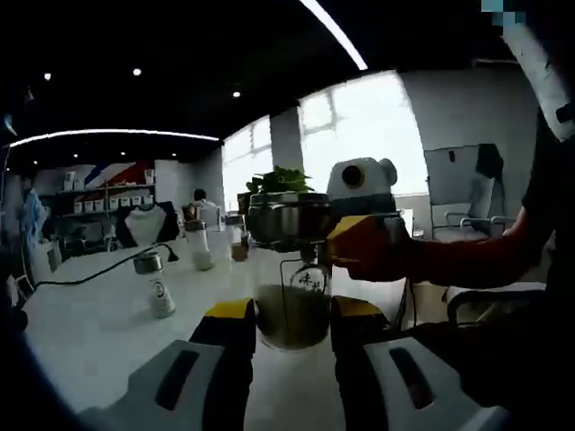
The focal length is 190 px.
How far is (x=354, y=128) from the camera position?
2289 mm

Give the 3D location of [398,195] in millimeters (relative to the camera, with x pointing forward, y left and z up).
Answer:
(1968, -1303, 230)

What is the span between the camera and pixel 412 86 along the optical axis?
1607 millimetres

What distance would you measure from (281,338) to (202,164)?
5.560 metres

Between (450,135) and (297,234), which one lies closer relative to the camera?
(297,234)

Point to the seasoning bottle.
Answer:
[290, 301]

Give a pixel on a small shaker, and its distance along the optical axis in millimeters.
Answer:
[159, 288], 201 millimeters

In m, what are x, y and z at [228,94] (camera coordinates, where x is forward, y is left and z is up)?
(2.691, 1.024, 2.068)

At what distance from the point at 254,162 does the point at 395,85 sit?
2803 mm

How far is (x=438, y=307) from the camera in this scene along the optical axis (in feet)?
3.279

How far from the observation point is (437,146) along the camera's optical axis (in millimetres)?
1572

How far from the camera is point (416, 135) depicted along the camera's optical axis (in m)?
1.759

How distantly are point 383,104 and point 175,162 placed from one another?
200.48 inches

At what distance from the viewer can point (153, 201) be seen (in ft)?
13.081

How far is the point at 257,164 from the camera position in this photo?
3.504 meters

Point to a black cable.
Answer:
(99, 273)

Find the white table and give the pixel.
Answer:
(98,330)

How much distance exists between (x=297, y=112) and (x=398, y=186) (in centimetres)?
192.6

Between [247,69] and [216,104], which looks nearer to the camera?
[247,69]

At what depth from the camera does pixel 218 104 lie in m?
2.934

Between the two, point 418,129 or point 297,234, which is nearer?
point 297,234
